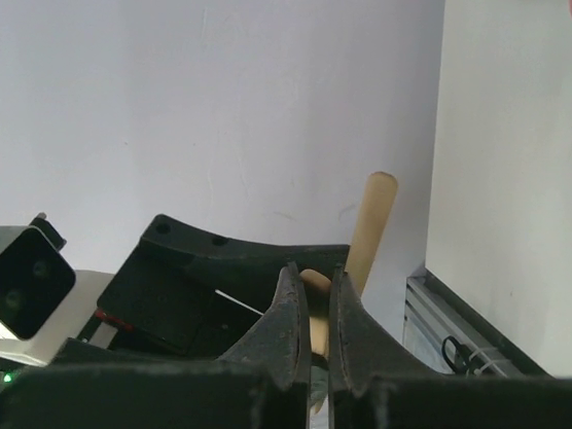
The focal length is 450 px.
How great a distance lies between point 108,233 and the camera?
70.3 centimetres

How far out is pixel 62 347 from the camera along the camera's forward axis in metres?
0.197

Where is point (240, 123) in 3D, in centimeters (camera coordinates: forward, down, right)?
(68.0, -13.6, -6.7)

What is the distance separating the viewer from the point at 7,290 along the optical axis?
0.209 m

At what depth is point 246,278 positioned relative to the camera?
0.228 meters

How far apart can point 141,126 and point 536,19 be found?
52.3 cm

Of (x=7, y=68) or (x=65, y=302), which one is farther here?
(x=7, y=68)

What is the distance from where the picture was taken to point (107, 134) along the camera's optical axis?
0.669m

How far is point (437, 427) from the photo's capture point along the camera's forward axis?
0.097 feet

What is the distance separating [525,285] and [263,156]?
0.417m

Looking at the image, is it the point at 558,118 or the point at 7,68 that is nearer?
the point at 558,118

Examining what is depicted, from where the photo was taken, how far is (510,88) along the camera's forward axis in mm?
442

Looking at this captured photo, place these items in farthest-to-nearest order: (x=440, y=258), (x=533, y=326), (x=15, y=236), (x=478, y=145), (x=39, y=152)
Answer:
1. (x=39, y=152)
2. (x=440, y=258)
3. (x=478, y=145)
4. (x=533, y=326)
5. (x=15, y=236)

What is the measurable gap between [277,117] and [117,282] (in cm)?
49.0

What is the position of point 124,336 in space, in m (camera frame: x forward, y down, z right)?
(0.221, 0.060, -0.078)

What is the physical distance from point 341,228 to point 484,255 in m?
0.270

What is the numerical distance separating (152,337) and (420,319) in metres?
0.566

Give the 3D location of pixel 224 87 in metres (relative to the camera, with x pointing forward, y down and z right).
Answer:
(0.666, -0.185, -0.088)

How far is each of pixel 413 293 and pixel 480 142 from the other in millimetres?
313

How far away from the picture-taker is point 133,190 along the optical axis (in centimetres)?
69.1

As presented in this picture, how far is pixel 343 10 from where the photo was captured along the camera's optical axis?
0.652 meters

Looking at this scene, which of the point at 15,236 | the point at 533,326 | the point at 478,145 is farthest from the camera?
the point at 478,145

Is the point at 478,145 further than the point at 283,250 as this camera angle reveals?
Yes
